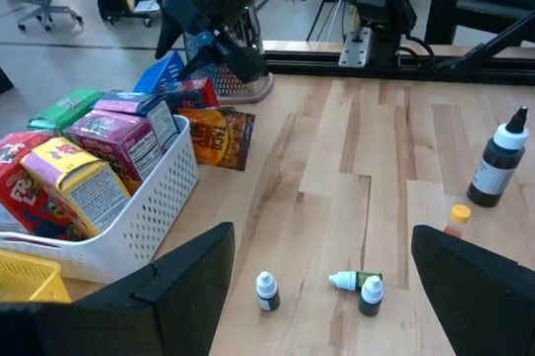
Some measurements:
Please report the distance between the lens and the tall dark bottle. Report lengths in m. 0.315 meters
Left or right of the claw is the tall dark bottle? right
